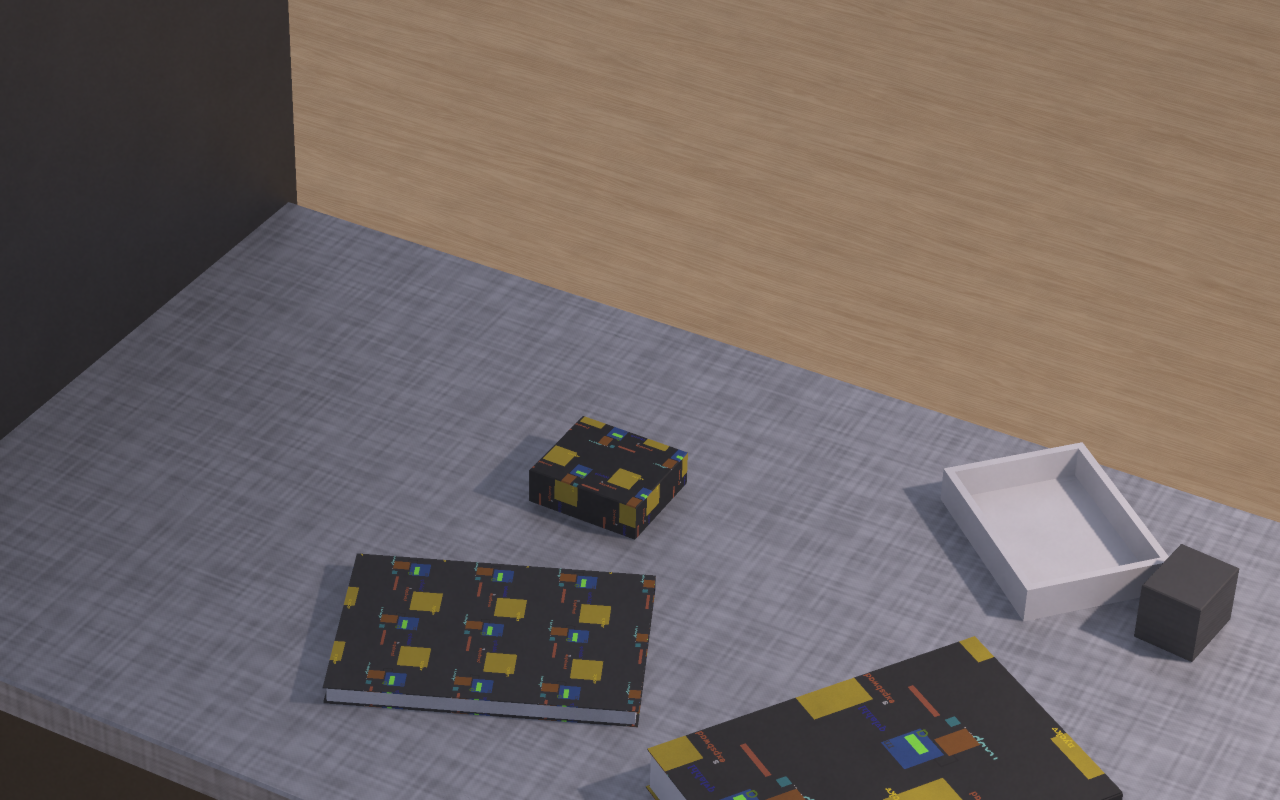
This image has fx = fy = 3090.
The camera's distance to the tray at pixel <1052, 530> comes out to 2.1 metres.
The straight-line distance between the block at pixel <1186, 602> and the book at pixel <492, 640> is 0.4 metres.
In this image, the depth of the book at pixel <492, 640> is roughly 2.0 metres.
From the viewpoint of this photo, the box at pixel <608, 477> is 2.1 metres away.
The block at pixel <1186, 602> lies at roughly 2.0 metres from the camera.
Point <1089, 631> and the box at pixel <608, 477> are 0.3 metres apart.
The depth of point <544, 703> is 1.9 metres.
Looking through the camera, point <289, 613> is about 2.0 metres away.
